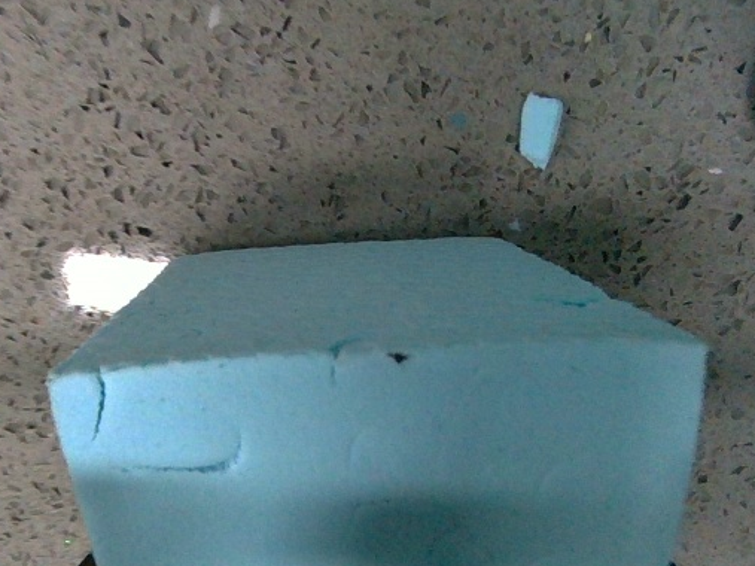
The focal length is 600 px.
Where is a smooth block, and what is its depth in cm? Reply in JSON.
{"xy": [389, 449], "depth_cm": 5.4}
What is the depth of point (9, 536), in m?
0.126
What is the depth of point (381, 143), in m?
0.101
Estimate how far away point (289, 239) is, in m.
0.106
